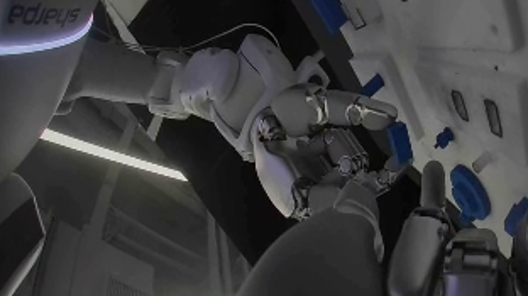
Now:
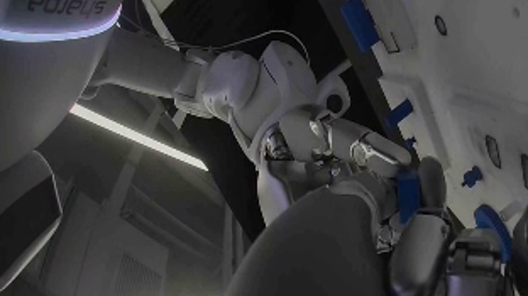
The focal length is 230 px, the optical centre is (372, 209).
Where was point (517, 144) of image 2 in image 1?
[479, 91]
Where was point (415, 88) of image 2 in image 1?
[384, 61]
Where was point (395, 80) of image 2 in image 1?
[365, 57]
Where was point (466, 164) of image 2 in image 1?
[437, 127]
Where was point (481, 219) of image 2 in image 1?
[457, 179]
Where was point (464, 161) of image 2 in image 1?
[435, 124]
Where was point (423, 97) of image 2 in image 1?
[392, 68]
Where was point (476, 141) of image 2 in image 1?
[444, 99]
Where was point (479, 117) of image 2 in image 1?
[443, 74]
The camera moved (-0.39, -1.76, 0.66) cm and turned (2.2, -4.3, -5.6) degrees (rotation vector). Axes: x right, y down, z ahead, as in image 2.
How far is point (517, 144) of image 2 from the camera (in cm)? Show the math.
Same point in image 1: (479, 91)
Lens distortion: too large to triangulate
Estimated depth ~ 12.8 cm
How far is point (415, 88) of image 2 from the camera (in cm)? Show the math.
Same point in image 1: (384, 61)
Lens distortion: too large to triangulate
Estimated depth ~ 25.2 cm
